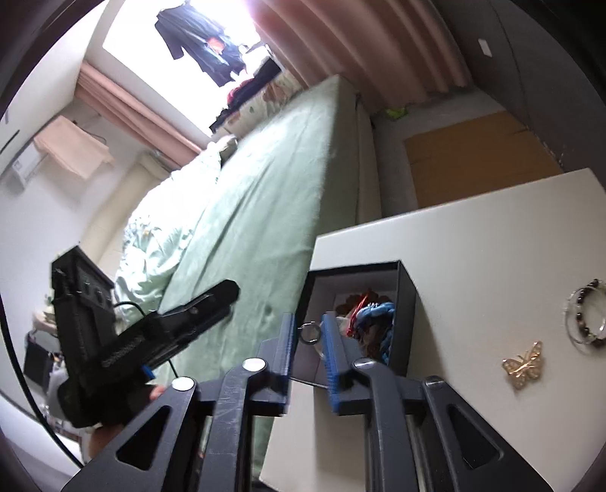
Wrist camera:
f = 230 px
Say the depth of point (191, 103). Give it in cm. 157 cm or so.
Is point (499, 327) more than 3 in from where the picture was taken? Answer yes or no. yes
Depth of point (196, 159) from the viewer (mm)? Roughly 1399 mm.
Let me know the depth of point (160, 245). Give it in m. Somewhere near 0.84 m.
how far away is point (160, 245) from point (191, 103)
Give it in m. approx 1.60 m
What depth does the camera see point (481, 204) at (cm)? Point (481, 204) sits about 21 cm away.
